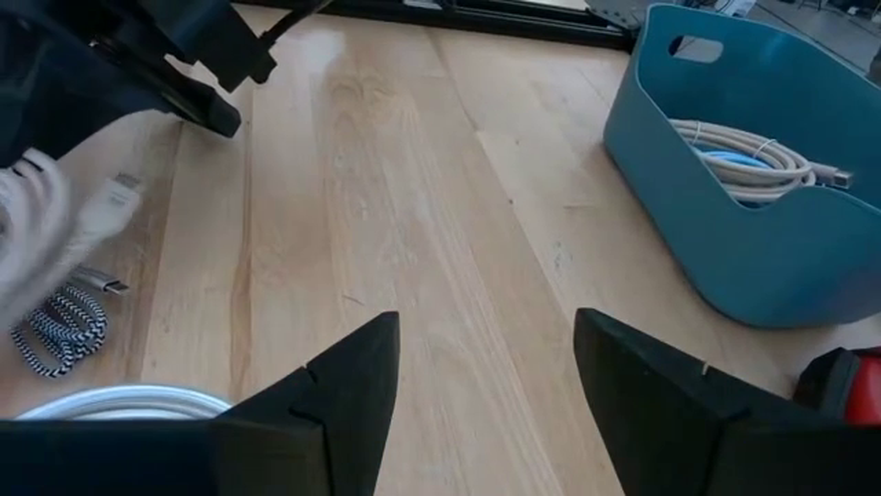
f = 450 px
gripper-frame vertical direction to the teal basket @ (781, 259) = down
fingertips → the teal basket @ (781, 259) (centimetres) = 25.0
